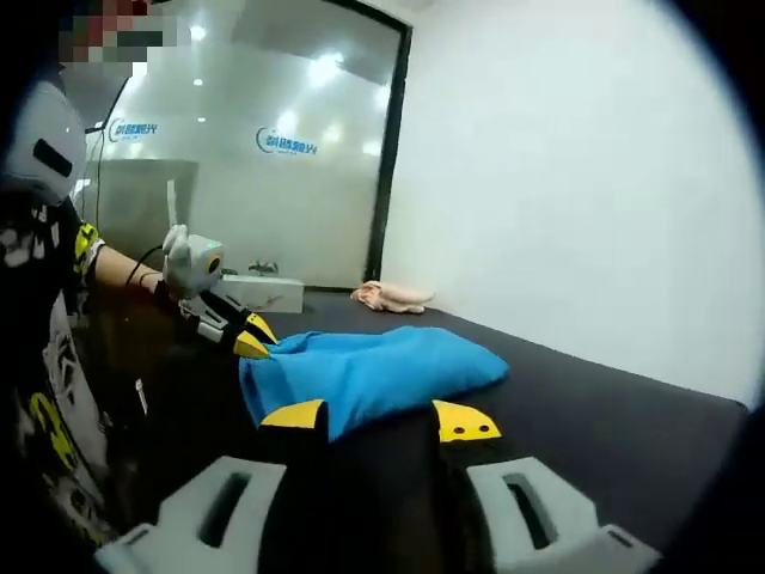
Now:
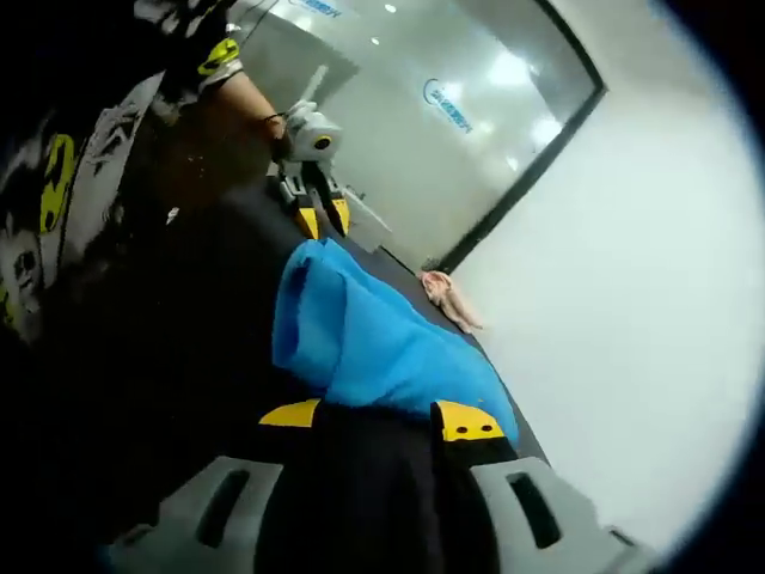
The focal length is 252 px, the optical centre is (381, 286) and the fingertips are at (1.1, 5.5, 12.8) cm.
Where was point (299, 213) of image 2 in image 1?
[237, 342]
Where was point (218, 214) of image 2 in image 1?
[171, 366]
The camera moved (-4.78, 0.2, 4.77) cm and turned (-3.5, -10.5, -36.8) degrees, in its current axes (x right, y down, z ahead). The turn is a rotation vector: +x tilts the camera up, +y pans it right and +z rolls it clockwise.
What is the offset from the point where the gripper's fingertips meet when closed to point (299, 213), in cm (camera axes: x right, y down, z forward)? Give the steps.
Match in image 1: (237, 342)
Lens distortion: too large to triangulate
Estimated depth ≈ 30.2 cm
Right of the camera ≈ -10.5 cm
Down from the camera ≈ -9.4 cm
Offset = (right, down, depth) - fingertips = (-10.5, -9.4, 30.2) - (1.1, 5.5, 12.8) = (-11.6, -14.9, 17.4) cm
Between the fingers? no
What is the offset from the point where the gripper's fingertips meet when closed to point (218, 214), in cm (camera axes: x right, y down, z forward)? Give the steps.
Match in image 1: (171, 366)
Lens distortion: too large to triangulate
Estimated depth ≈ 19.2 cm
Right of the camera ≈ -15.2 cm
Down from the camera ≈ -6.7 cm
Offset = (right, down, depth) - fingertips = (-15.2, -6.7, 19.2) - (1.1, 5.5, 12.8) = (-16.3, -12.2, 6.4) cm
Between the fingers? no
